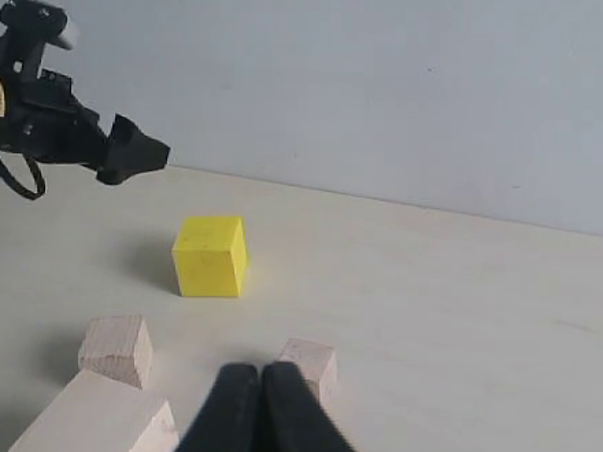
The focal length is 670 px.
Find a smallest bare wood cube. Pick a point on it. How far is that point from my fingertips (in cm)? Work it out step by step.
Where the fingertips would meet: pixel (260, 413), depth ≈ 12.0 cm
Smallest bare wood cube: pixel (118, 348), depth ≈ 55.8 cm
Forward = object depth − fingertip depth = 55.8 − 12.0 = 43.8 cm
Right of the fingertips ≈ -11.1 cm
Down from the fingertips ≈ 6.9 cm
Distance = √(forward² + right² + down²) = √(43.8² + (-11.1)² + 6.9²) = 45.7 cm
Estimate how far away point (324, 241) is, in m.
0.726
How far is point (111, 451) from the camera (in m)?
0.441
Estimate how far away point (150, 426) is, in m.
0.456
